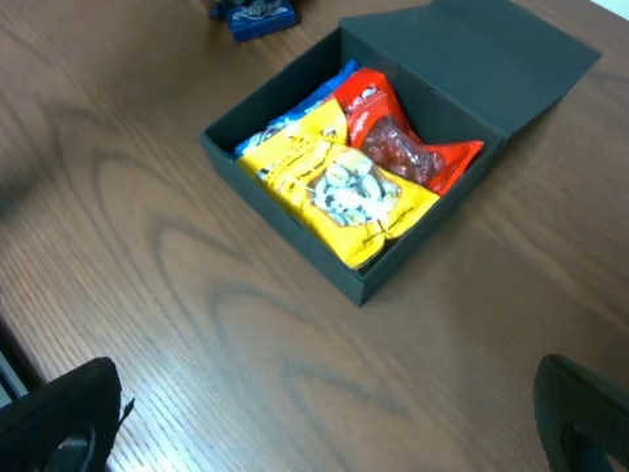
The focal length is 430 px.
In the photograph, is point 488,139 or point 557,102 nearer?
point 488,139

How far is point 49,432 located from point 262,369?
306 mm

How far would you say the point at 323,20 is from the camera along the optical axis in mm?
526

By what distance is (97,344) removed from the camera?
1.267ft

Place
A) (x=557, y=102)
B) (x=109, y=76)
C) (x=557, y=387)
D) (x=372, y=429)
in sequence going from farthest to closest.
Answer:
(x=109, y=76) > (x=557, y=102) > (x=372, y=429) > (x=557, y=387)

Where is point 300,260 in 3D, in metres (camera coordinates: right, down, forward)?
(-0.013, 0.023, 0.407)

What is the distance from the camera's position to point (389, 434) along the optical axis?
34.6 centimetres

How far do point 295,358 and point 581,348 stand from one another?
0.25 metres

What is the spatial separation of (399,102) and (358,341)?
0.23 meters

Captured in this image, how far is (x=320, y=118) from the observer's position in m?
0.40

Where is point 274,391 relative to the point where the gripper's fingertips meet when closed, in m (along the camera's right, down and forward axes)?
(-0.035, 0.098, 0.268)

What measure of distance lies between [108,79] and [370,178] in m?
0.35

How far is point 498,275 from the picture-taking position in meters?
0.39

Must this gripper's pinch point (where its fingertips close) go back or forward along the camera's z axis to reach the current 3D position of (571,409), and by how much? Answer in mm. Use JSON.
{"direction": "back", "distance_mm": 17}

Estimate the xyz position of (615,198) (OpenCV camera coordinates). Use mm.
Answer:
(301, -37, 417)

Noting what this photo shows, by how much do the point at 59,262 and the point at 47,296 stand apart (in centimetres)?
3.4

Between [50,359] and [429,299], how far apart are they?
34.6 cm

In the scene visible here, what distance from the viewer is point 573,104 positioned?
0.46 m

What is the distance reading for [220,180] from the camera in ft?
1.46

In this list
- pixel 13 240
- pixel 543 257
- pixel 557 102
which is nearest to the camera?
pixel 543 257

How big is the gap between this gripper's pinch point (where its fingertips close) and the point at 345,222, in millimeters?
260

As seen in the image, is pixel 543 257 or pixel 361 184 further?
pixel 543 257

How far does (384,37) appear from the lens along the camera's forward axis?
0.42 meters

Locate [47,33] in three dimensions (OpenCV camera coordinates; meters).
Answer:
(-0.339, -0.258, 0.540)

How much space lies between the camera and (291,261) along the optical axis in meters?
0.41

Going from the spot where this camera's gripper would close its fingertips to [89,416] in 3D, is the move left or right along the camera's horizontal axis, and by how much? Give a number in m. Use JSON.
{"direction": "left", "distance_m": 0.047}
